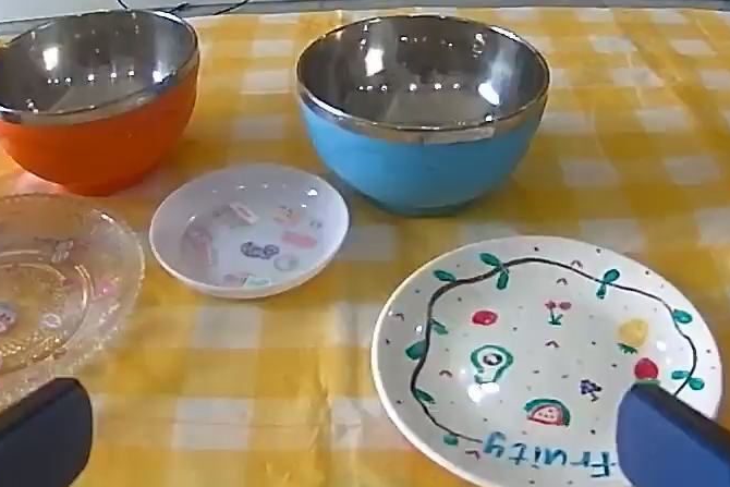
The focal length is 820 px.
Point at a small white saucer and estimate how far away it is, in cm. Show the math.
Pixel: (245, 232)
Endpoints: (149, 232), (345, 232)
Apparent size = 345 - 149 = 196 px
Physical size ≈ 9.7 cm
Distance from the camera = focal length × physical size / apparent size = 820 × 9.7 / 196 = 40.6 cm
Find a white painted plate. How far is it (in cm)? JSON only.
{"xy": [506, 355], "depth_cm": 33.4}
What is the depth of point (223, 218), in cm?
41.9
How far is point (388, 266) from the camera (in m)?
0.391
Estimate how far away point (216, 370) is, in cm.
33.9
